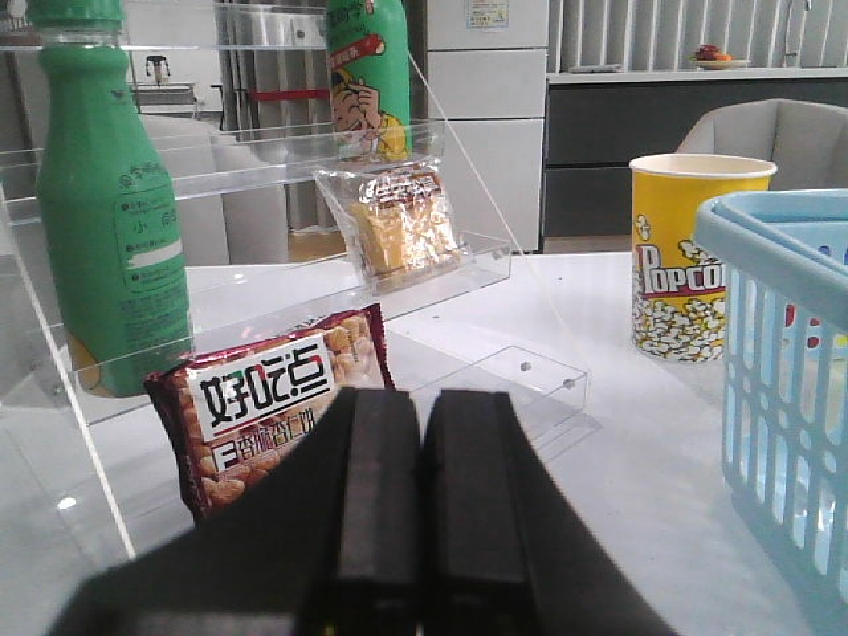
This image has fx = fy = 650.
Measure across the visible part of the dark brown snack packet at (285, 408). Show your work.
Real size ≈ 13.1 cm
Endpoints: (173, 446), (388, 374)
Size in the image = √((388 − 173)² + (446 − 374)²) = 227 px
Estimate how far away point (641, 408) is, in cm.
53.0
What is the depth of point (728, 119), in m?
1.696
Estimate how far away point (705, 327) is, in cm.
58.9
